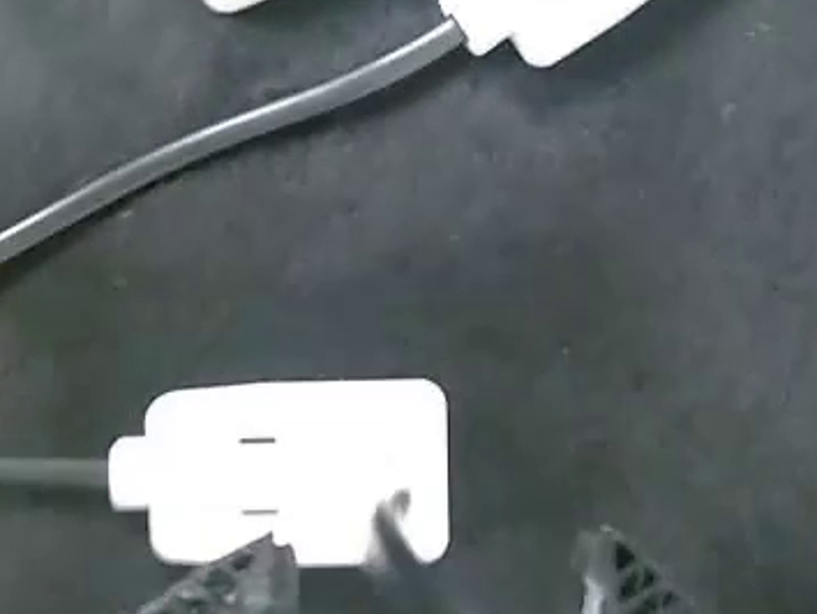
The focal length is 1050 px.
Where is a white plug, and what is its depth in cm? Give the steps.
Pixel: (296, 460)
Edges: (109, 478), (446, 471)
Apparent span = √((446 − 109)² + (478 − 471)²) = 337 px
True span ≈ 5.6 cm
Depth = focal length × true span ÷ apparent span = 1050 × 5.6 ÷ 337 = 17.4 cm
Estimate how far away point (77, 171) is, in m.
0.181
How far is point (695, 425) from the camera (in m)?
0.188
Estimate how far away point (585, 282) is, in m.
0.185
